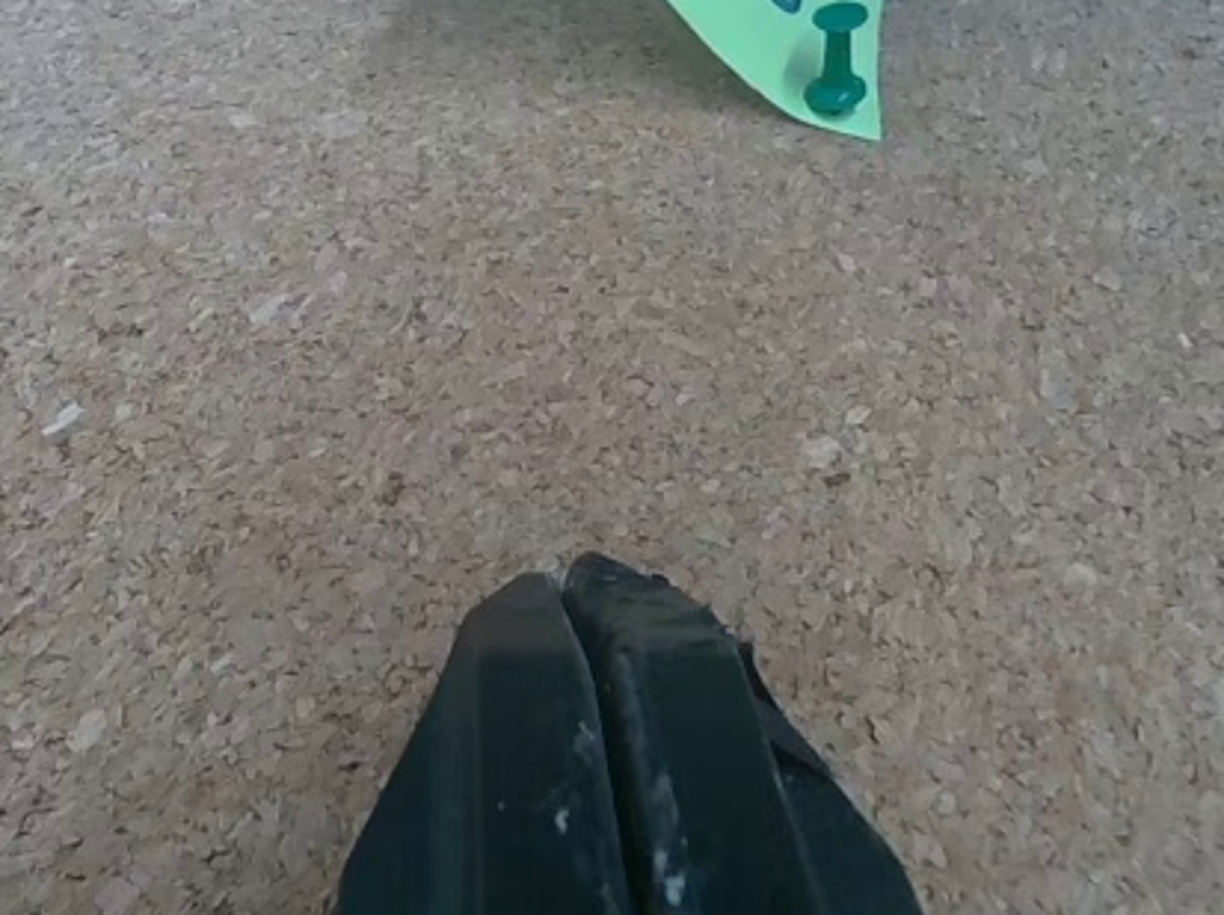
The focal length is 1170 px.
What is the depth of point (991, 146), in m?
0.155
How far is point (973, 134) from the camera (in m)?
0.156
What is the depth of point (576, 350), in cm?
12.9
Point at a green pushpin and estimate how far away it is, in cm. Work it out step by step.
Position in the image: (840, 87)
Edge pixels: (835, 4), (835, 114)
Size in pixels = 114 − 4 = 110 px
Real size ≈ 1.5 cm
Depth = focal length × real size / size in pixels = 1170 × 1.5 / 110 = 16.0 cm
